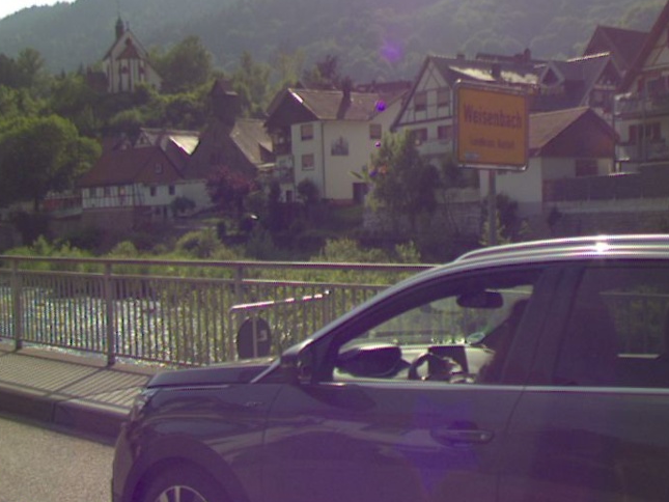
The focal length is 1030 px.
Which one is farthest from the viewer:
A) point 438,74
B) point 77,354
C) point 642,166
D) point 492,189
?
point 438,74

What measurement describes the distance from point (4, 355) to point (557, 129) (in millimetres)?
54189

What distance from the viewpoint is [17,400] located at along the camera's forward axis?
10.7m

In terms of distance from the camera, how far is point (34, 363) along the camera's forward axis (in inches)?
520

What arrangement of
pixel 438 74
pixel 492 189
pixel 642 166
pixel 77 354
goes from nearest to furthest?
pixel 77 354, pixel 642 166, pixel 492 189, pixel 438 74

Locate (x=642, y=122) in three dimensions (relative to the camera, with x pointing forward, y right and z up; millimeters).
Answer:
(62627, 18806, 7595)

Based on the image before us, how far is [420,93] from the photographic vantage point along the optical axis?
79.4 m

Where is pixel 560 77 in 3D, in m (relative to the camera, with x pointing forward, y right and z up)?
(77.21, 17.05, 12.71)

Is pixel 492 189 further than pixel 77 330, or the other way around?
pixel 492 189

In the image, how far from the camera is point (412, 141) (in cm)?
7277

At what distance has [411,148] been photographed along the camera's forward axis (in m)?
72.9

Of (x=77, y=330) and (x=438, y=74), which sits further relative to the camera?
(x=438, y=74)

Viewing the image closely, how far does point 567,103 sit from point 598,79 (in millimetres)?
2935

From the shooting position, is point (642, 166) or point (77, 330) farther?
point (642, 166)

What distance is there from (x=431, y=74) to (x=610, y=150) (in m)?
17.3

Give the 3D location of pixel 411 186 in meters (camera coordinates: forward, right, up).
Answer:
(71.22, 5.33, 4.34)

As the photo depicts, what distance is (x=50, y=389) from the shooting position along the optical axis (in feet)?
36.3

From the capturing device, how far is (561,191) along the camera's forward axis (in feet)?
201

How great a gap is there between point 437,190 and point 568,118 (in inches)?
456

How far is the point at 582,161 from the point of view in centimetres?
6466

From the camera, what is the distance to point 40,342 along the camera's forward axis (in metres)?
13.3

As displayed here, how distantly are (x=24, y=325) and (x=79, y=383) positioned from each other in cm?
259

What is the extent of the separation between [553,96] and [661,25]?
17.2 m
